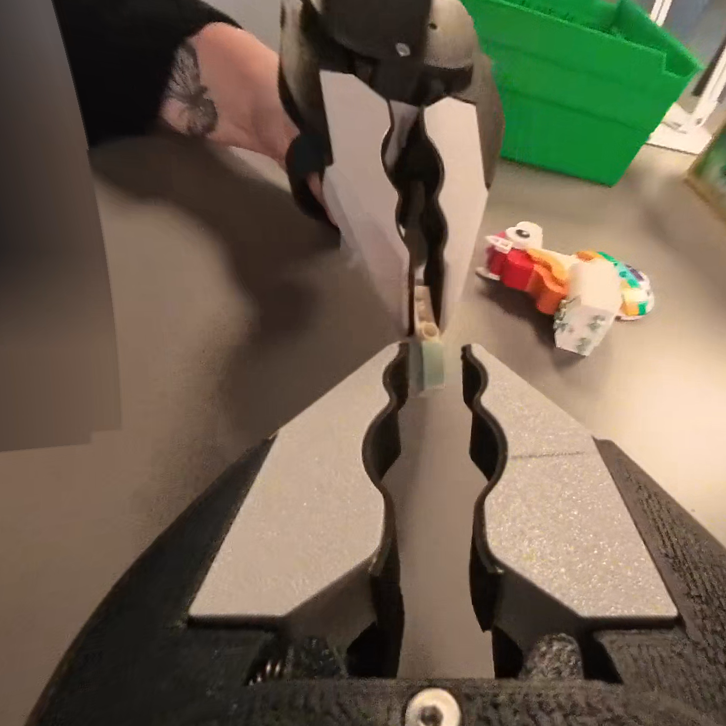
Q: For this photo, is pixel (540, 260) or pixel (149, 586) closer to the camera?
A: Pixel (149, 586).
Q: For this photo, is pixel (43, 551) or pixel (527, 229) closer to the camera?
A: Pixel (43, 551).
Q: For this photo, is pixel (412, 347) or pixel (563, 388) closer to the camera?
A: Pixel (412, 347).
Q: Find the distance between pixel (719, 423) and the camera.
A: 22.8 centimetres.
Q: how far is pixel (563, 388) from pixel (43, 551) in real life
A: 21.7 centimetres.
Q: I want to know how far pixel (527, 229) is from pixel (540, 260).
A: 3.1 centimetres.
